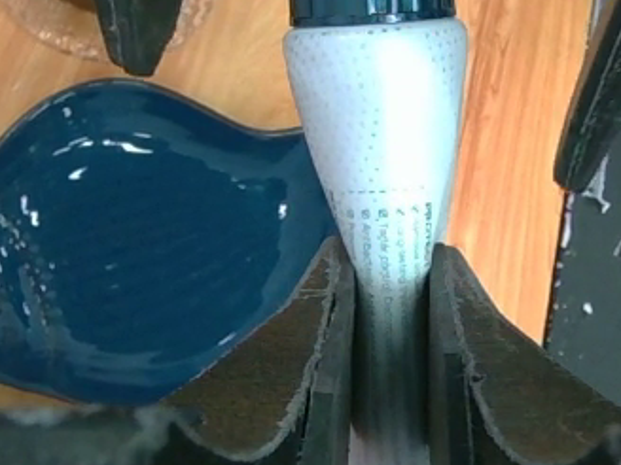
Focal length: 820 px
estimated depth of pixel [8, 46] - 42.4 centimeters
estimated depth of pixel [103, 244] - 38.5 centimeters
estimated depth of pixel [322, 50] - 12.2 centimeters
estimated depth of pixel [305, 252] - 39.4 centimeters
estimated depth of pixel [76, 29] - 43.1 centimeters
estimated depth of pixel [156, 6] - 14.9 centimeters
